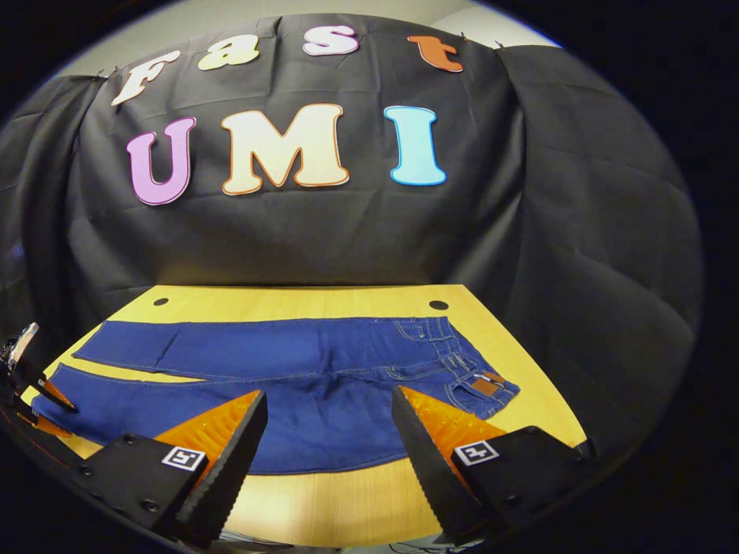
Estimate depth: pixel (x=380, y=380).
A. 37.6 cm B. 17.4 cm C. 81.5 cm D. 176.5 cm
A
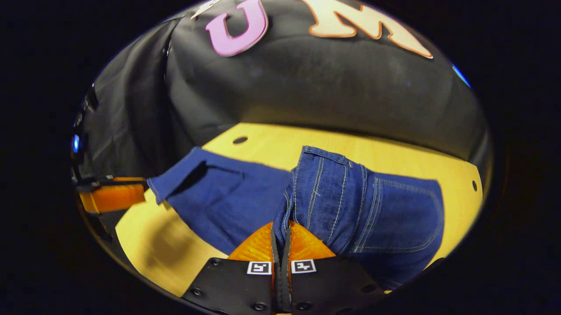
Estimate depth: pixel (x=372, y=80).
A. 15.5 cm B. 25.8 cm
B
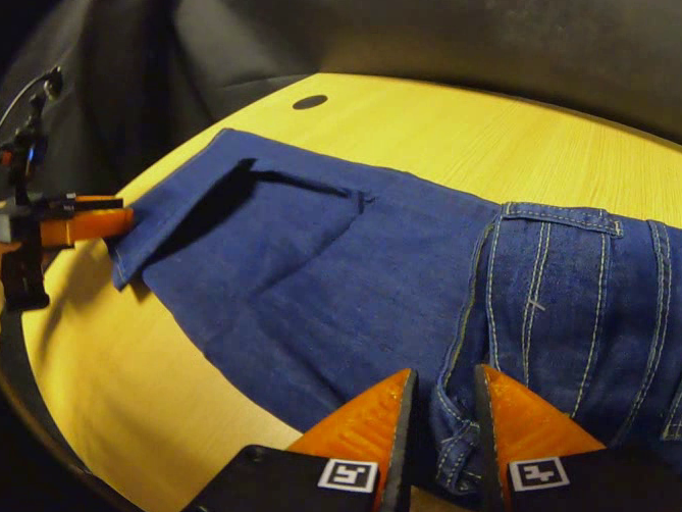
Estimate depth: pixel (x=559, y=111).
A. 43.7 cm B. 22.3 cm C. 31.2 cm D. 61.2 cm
C
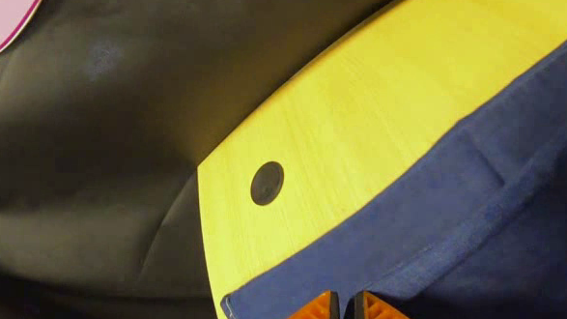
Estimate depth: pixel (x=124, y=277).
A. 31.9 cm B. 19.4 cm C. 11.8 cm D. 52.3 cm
D
